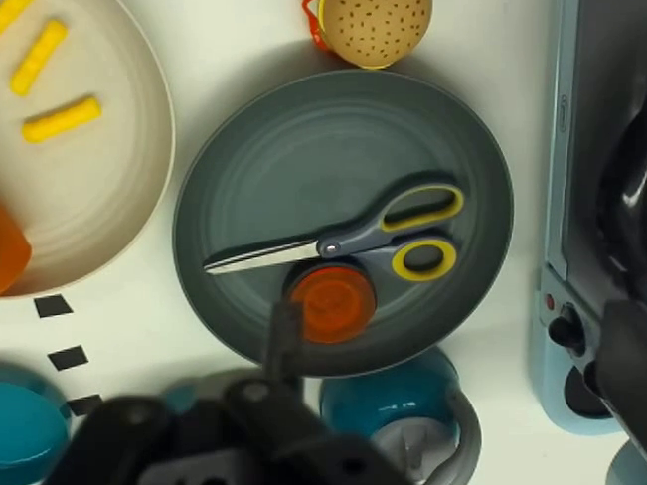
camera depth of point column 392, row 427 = 23 inches.
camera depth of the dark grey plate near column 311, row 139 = 21 inches.
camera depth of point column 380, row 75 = 19 inches.
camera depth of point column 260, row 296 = 23 inches.
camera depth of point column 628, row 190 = 16 inches.
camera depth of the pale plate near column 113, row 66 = 19 inches.
